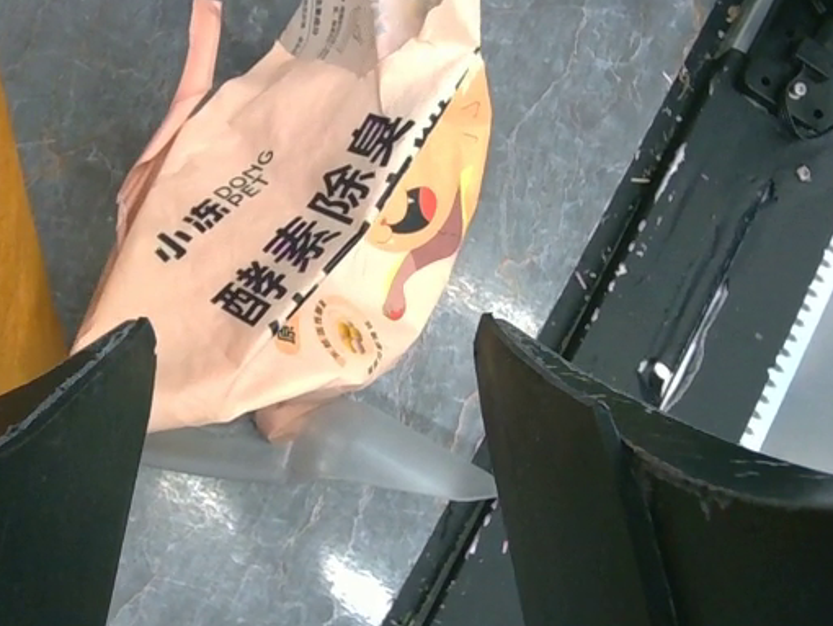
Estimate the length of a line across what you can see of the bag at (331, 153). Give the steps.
Actual size ≈ 15.9 cm
Opposite edges: (176, 93), (475, 209)
Apparent size = √((475 - 176)² + (209 - 93)²) = 321 px
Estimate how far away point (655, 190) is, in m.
0.445
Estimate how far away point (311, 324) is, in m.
0.277
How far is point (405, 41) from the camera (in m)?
0.281
